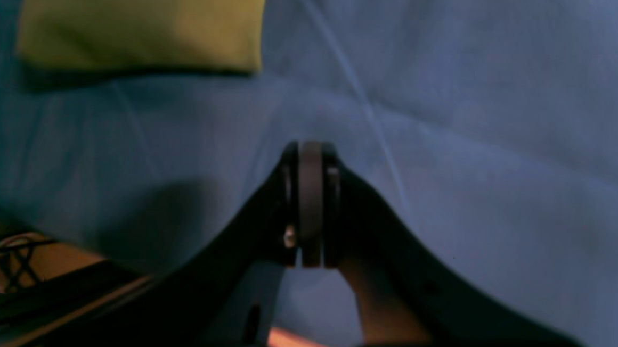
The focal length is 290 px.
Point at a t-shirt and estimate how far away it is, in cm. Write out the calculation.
Pixel: (140, 29)
Edge pixels: (18, 29), (260, 29)
Span in the image = 260 - 18 = 242 px
Real span ≈ 14.9 cm
Depth = focal length · real span / span in the image = 290 · 14.9 / 242 = 17.9 cm
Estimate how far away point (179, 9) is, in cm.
17.4
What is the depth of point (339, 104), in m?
0.183
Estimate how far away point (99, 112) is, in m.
0.199
